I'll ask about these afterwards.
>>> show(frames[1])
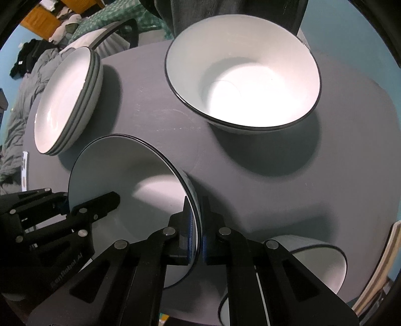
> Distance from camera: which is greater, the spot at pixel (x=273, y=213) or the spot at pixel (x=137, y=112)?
The spot at pixel (x=137, y=112).
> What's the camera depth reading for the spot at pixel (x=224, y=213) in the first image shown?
137 mm.
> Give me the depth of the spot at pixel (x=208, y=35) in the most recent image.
101 mm.
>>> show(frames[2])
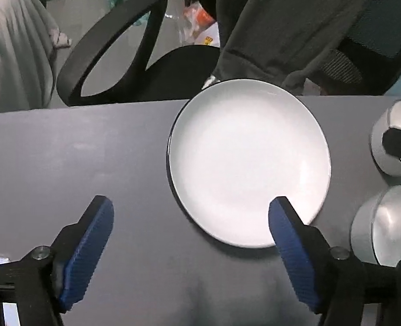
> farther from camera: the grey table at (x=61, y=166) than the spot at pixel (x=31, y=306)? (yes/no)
Yes.
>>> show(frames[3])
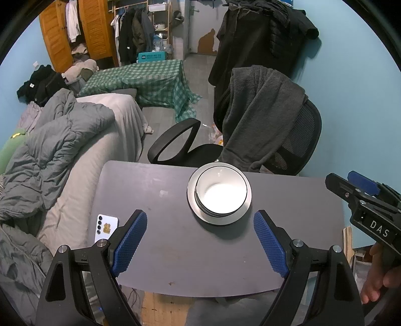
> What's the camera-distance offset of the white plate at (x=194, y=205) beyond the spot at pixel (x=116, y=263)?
298 mm.
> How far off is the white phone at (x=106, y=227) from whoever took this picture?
347 mm.
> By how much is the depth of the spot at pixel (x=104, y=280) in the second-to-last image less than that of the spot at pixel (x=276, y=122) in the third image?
256 mm.
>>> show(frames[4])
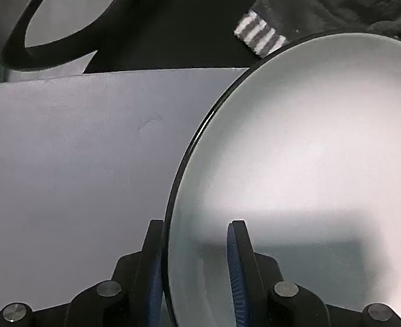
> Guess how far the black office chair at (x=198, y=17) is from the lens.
374 mm.
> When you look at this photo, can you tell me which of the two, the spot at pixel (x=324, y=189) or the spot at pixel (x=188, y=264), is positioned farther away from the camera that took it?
The spot at pixel (x=324, y=189).
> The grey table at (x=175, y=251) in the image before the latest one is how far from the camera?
348 mm.
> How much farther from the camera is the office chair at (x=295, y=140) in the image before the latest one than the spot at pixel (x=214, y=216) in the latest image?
369 mm.
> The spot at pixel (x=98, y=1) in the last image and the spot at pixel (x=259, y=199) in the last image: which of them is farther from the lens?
The spot at pixel (x=98, y=1) in the last image.
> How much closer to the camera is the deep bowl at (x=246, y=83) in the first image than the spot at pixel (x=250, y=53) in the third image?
556 mm.
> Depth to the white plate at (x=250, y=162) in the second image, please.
282 mm.
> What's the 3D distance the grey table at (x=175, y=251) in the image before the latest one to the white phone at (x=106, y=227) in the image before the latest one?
201 mm.
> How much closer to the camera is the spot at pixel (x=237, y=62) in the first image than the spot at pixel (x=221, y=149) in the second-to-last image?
623 mm.
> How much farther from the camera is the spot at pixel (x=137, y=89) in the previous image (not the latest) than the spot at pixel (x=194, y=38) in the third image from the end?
265 mm.
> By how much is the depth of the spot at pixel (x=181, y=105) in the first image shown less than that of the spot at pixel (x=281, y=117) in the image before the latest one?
321 mm.
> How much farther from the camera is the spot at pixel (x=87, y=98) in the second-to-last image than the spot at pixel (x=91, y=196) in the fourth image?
752 mm.
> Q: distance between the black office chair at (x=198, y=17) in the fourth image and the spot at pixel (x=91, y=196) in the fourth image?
308 mm.
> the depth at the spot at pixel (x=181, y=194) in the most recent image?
105 mm.
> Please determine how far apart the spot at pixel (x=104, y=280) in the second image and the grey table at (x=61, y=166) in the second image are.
129 mm.
